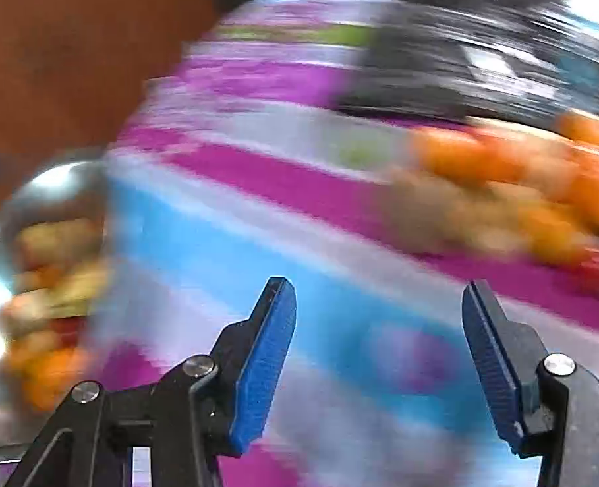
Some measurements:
Input: depth of the surface at (84, 51)
Answer in inches. Tell me briefly.
Output: Depth: 28.1 in.
Input: Can you tell if the surface at (170, 309) is closer to the camera than the surface at (237, 435)?
Output: nope
Input: Which one is more in the foreground, the dark foil sheet @ (466, 62) or the bowl @ (51, 182)? Tell me briefly.
Output: Should be the dark foil sheet.
